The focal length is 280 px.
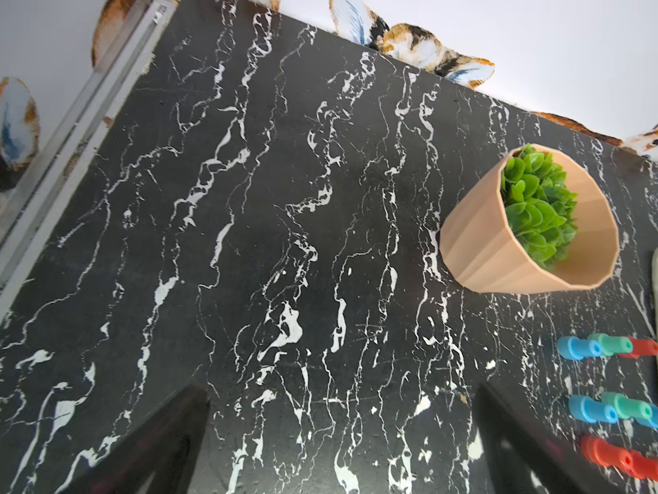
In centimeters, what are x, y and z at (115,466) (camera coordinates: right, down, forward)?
(-4.7, 4.6, 6.5)

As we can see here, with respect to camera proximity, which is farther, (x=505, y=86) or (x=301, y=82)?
(x=505, y=86)

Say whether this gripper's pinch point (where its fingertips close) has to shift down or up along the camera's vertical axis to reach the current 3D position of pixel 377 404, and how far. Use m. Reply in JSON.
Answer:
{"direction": "down", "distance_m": 0.099}

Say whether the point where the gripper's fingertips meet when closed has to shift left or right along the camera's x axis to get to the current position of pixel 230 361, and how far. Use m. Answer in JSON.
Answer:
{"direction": "left", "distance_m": 0.096}

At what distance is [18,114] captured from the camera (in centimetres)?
28.7

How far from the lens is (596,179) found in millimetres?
448

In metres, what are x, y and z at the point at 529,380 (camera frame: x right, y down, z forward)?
(0.239, 0.148, 0.318)

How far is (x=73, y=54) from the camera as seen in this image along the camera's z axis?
0.330 meters

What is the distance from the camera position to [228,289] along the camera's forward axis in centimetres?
28.2

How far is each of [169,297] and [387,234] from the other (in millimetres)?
238

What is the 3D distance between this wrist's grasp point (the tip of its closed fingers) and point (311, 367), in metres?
0.192

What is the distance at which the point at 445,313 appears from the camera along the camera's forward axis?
321 millimetres

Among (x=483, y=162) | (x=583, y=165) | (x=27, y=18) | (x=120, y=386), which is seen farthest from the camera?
(x=583, y=165)

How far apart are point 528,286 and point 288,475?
0.883ft

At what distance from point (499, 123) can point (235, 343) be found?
0.492 meters

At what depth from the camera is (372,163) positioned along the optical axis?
14.21 inches

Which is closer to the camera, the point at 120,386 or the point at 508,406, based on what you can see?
the point at 508,406

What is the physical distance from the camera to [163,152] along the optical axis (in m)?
0.310

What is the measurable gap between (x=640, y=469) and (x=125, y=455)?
0.488 meters

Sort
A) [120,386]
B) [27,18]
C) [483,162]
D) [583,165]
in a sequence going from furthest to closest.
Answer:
[583,165], [483,162], [27,18], [120,386]

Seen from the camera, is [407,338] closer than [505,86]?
Yes

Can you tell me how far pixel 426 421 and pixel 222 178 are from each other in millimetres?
326

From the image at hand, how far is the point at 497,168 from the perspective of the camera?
0.243 m

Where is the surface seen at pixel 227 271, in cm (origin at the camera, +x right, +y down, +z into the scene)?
(-10.2, 2.2, 28.7)

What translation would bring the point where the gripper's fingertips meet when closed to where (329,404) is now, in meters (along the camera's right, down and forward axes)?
(-0.004, 0.093, 0.174)

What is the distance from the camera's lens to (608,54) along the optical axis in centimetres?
38.6

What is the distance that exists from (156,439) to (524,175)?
292 mm
